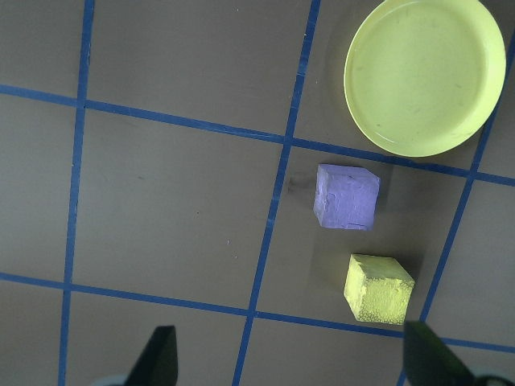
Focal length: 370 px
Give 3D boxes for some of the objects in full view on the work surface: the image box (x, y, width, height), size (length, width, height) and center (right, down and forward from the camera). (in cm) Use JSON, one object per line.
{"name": "purple cube", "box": [314, 164, 66, 66], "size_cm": [6.5, 6.2, 5.9], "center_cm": [9.9, 0.1, 43.4]}
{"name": "yellow cube", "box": [344, 254, 70, 71], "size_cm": [6.4, 6.3, 6.2], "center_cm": [14.7, 11.5, 46.5]}

